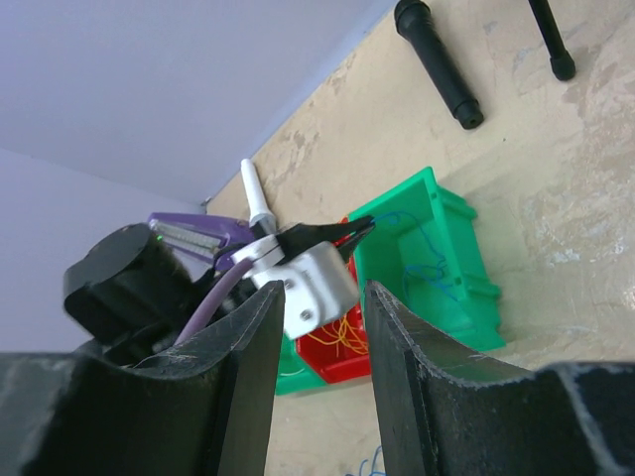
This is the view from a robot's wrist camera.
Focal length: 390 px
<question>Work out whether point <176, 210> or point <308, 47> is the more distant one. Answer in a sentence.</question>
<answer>Between point <176, 210> and point <308, 47>, the one lying at greater depth is point <176, 210>.</answer>
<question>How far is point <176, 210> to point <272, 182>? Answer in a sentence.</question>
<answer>The vector from point <176, 210> to point <272, 182> has a length of 38.8 cm.</answer>
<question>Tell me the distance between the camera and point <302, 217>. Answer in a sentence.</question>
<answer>In camera coordinates, point <302, 217> has a depth of 68.2 cm.</answer>
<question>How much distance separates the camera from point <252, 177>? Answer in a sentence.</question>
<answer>The scene depth at point <252, 177> is 81.1 cm.</answer>
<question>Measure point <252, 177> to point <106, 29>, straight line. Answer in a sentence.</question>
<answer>Point <252, 177> and point <106, 29> sit about 34.8 cm from each other.</answer>
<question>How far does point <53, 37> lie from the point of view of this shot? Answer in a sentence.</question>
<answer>From the lens, point <53, 37> is about 63.9 cm away.</answer>
